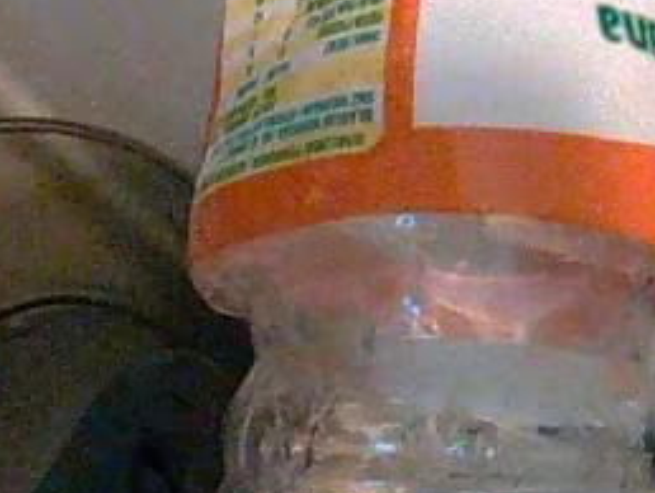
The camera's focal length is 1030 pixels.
what is distance of the point at (488, 339) to the camera
Report lengths in centimeters. Answer in a sentence.
Answer: Seen from the camera, the point at (488, 339) lies at a depth of 7.6 cm.
Taking 3 cm as the threshold, is the orange label at (458, 125) beyond it from the camera?
Answer: yes
quick q: the point at (293, 166) under 20 cm from the cam?
Answer: yes
From the point at (313, 448), how far is the orange label at (458, 125), in centimeters? Answer in a sentence.
Answer: The 3D distance between the point at (313, 448) and the orange label at (458, 125) comes to 2.6 cm.
how far apart the point at (293, 166) and the point at (481, 486)
Report lengths in centimeters. Answer in a sentence.
Answer: A string stretched from the point at (293, 166) to the point at (481, 486) would measure 2.8 cm.
If you measured straight from the point at (463, 222) to the point at (326, 359) with a ruler, what would you get, in centimeters? Reply in plain English.
Answer: Straight-line distance, the point at (463, 222) to the point at (326, 359): 1.6 cm.
What's the z-distance of the point at (481, 486) from the camera, in centimeters? Answer in a sentence.
Answer: Seen from the camera, the point at (481, 486) lies at a depth of 7.4 cm.
How far away from the viewer does the point at (326, 359) sit, in centimeters? Answer in a sentence.
Answer: Along the camera's viewing axis, the point at (326, 359) is 7.9 cm out.
